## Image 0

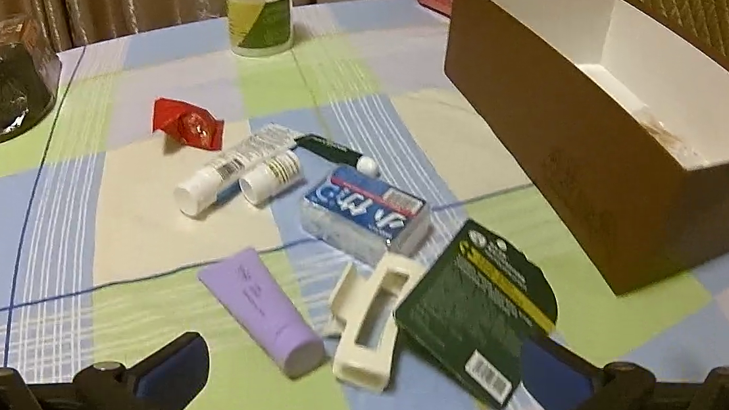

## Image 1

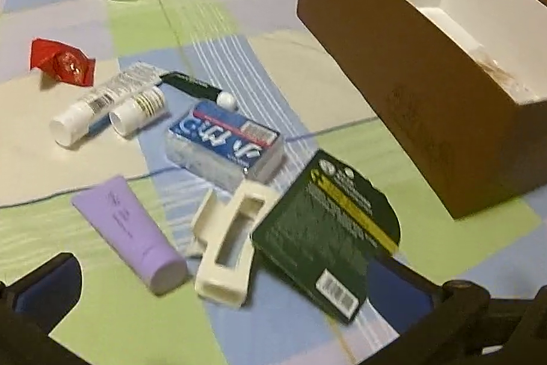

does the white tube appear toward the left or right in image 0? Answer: left
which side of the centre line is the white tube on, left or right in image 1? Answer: left
